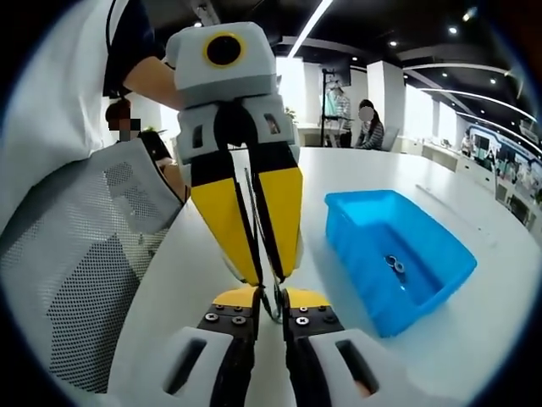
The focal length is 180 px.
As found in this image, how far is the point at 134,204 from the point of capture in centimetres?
21.6

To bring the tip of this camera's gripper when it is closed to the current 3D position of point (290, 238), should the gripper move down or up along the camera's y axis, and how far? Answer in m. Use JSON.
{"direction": "up", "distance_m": 0.050}

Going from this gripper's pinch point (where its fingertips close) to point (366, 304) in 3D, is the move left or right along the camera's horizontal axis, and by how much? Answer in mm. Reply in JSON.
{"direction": "right", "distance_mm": 78}

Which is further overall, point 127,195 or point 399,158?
point 399,158

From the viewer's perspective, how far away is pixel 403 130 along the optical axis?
10.388 feet

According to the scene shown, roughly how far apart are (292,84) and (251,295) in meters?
4.424

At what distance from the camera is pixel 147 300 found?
0.128 meters

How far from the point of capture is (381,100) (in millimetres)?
2929

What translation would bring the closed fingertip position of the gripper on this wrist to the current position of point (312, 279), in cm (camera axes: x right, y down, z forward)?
(3.5, 0.7, 3.5)

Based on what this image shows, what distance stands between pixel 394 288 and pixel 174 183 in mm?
849

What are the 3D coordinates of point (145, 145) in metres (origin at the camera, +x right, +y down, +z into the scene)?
(-0.226, -0.111, 0.246)

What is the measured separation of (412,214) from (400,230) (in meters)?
0.031

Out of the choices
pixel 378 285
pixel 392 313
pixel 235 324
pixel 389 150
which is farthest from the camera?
pixel 389 150

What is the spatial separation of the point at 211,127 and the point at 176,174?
29.57 inches

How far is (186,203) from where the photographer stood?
0.313 m

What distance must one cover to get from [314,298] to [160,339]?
5.10 inches

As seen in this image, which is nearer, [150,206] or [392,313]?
[392,313]

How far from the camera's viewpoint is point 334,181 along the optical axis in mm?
388

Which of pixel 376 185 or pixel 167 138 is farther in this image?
pixel 167 138

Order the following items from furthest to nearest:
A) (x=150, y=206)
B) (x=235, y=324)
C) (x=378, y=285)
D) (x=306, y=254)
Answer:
(x=150, y=206), (x=306, y=254), (x=378, y=285), (x=235, y=324)

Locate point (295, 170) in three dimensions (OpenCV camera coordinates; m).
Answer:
(0.011, -0.018, 0.084)

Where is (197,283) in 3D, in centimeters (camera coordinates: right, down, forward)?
(-7.4, 7.5, 15.6)

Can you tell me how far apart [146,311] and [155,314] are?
0.46 inches

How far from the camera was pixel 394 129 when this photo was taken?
1.791 m

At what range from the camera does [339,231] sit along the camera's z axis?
0.179 metres

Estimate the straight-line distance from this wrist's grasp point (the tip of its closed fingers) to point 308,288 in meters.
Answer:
0.041

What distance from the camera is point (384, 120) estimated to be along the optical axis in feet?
10.093
